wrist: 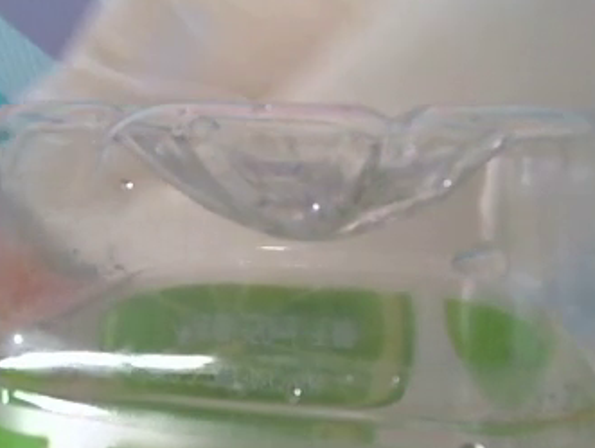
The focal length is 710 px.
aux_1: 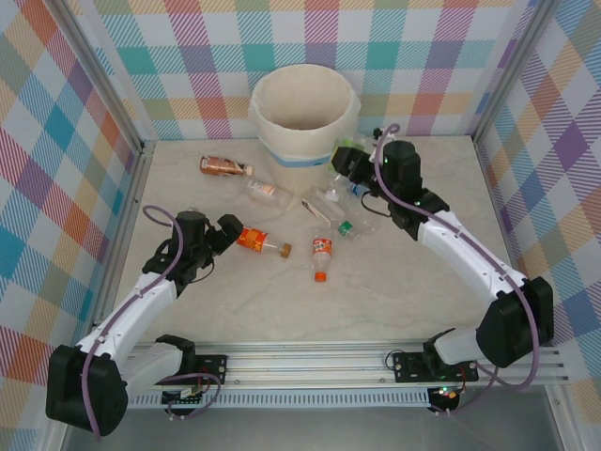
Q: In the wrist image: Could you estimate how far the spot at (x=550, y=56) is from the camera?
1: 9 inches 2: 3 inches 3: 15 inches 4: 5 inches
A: 3
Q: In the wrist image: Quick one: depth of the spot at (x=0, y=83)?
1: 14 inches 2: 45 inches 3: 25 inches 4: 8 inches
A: 3
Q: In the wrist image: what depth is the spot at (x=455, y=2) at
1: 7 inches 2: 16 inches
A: 2
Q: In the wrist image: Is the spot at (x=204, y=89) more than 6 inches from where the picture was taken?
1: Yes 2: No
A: 1
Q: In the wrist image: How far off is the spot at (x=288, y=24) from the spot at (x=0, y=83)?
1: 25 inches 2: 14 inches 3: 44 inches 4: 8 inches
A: 2
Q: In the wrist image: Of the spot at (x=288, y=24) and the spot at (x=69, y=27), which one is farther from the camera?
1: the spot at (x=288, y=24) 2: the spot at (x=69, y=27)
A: 2
